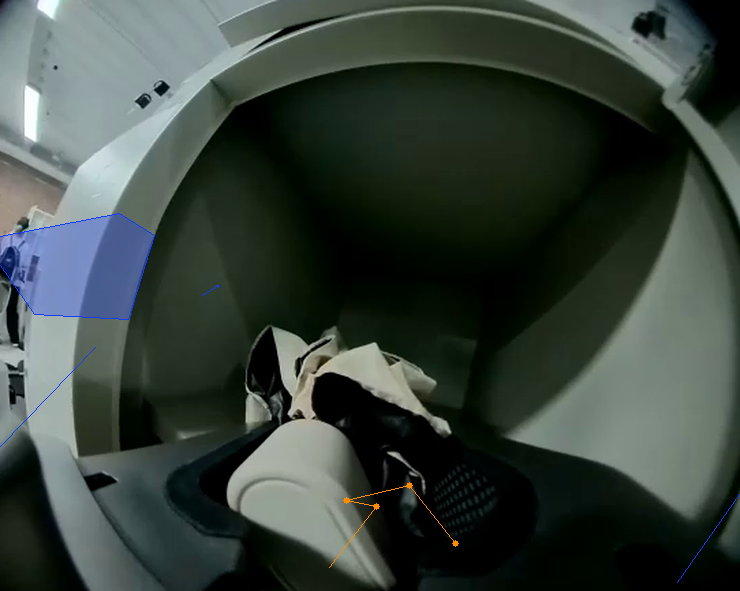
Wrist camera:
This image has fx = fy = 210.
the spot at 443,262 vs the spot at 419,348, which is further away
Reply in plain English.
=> In terms of distance to the camera, between the spot at 443,262 and the spot at 419,348 the larger belongs to the spot at 419,348.
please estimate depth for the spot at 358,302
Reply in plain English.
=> Measured from the camera, the spot at 358,302 is 40.6 cm away.
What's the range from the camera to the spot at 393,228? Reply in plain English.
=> The range from the camera to the spot at 393,228 is 25.6 cm.
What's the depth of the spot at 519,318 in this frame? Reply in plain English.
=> Relative to the camera, the spot at 519,318 sits at a depth of 22.4 cm.
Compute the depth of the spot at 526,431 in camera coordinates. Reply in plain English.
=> The camera is separated from the spot at 526,431 by 14.1 cm.
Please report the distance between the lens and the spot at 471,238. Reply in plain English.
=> The spot at 471,238 appears at a camera distance of 24.2 cm.
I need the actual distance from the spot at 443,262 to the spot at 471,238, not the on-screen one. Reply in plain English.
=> The real-world distance between the spot at 443,262 and the spot at 471,238 is approximately 8.0 cm.
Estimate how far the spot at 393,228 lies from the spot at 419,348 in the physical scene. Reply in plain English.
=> distance from the spot at 419,348 to the spot at 393,228 is roughly 22.5 cm
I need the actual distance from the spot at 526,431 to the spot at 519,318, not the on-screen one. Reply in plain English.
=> The spot at 519,318 lies at a distance from the spot at 526,431 of about 13.0 cm.
